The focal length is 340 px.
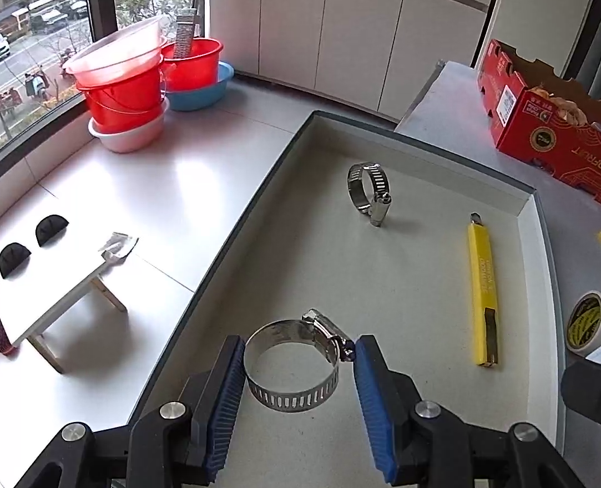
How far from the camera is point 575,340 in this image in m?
0.185

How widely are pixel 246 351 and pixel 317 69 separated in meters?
1.389

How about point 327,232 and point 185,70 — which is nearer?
point 327,232

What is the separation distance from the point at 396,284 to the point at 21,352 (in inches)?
36.30

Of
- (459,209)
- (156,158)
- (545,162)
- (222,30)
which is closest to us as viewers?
(459,209)

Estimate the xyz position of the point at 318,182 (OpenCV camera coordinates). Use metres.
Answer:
(0.014, -0.048, 0.261)

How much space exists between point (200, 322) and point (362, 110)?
134.0cm

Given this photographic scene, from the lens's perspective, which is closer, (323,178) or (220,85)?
(323,178)

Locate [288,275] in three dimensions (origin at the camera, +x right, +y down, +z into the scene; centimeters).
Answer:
(-0.7, 1.9, 20.5)

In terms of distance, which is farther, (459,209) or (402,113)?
(402,113)

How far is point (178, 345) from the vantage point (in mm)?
143

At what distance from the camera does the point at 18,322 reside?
50.0 cm

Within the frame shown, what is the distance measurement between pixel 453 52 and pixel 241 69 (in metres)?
0.961

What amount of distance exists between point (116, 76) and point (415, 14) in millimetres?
1007

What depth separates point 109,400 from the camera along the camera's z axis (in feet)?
1.991

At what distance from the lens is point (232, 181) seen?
106.9 centimetres

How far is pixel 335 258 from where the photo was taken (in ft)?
0.706

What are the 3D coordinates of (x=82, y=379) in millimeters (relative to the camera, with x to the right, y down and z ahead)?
(-505, 307, 624)

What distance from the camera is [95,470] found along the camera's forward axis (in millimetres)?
57

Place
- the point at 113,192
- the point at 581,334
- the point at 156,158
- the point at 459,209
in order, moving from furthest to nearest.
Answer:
the point at 156,158 > the point at 113,192 > the point at 459,209 > the point at 581,334

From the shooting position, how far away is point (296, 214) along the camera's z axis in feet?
0.778

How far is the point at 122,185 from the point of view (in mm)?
1026
